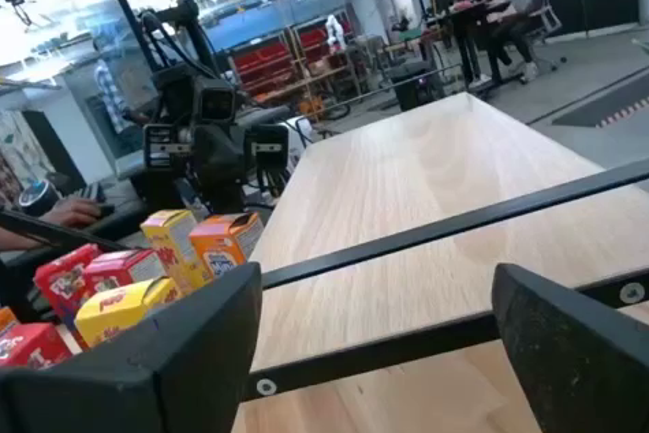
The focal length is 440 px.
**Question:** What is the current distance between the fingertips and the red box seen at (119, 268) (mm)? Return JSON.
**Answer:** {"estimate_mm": 427}

